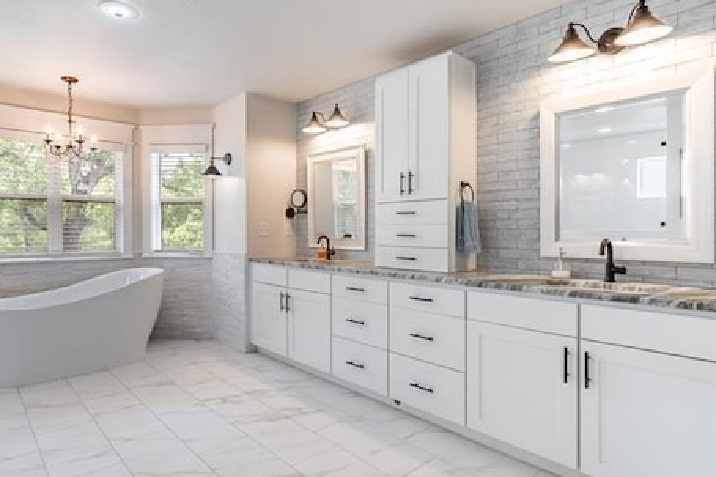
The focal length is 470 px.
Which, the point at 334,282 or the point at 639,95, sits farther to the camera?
the point at 334,282

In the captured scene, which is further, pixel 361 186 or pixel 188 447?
pixel 361 186

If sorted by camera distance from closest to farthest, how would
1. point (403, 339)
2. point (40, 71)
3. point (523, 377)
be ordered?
point (523, 377) < point (403, 339) < point (40, 71)

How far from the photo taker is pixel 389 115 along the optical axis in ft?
11.5

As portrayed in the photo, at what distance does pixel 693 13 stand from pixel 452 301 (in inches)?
74.2

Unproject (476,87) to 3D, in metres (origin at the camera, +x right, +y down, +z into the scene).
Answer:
(0.81, -1.05, 3.32)

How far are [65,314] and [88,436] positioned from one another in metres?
1.39

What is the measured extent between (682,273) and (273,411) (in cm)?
250

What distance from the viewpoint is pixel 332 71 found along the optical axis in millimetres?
3996

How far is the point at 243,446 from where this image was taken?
104 inches

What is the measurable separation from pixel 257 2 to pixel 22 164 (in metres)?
3.16

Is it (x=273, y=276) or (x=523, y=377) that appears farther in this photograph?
(x=273, y=276)

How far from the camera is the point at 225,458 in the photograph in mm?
2477

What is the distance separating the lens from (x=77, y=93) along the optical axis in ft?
14.4

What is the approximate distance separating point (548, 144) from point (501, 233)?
64cm

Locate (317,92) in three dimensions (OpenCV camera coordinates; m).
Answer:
(-0.41, -1.44, 4.58)

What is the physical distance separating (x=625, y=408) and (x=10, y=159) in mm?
5143

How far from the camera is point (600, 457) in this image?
86.6 inches

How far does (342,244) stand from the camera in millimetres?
4449

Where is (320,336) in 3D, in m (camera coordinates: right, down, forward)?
(-0.31, 0.78, 3.77)

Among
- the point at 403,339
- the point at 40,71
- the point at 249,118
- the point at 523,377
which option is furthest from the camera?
the point at 249,118

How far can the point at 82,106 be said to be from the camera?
464cm

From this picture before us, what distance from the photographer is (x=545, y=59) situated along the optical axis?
300 cm
